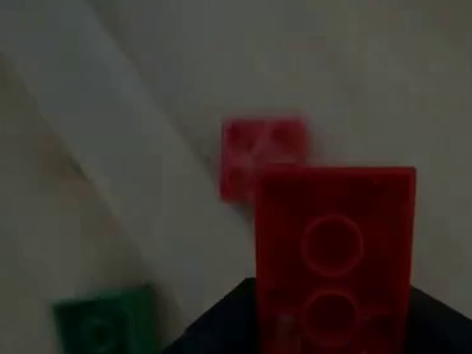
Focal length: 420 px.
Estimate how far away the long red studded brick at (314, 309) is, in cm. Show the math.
True size ≈ 3.1 cm
Opposite edges: (257, 309), (407, 309)
Size in the image = 407 - 257 = 150 px
Distance = focal length × true size / size in the image = 420 × 3.1 / 150 = 8.7 cm
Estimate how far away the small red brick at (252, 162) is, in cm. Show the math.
True size ≈ 3.2 cm
Opposite edges: (220, 162), (306, 162)
Size in the image = 306 - 220 = 86 px
Distance = focal length × true size / size in the image = 420 × 3.2 / 86 = 15.6 cm
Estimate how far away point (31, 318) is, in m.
0.187
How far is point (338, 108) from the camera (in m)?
0.167
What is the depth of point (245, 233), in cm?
17.4
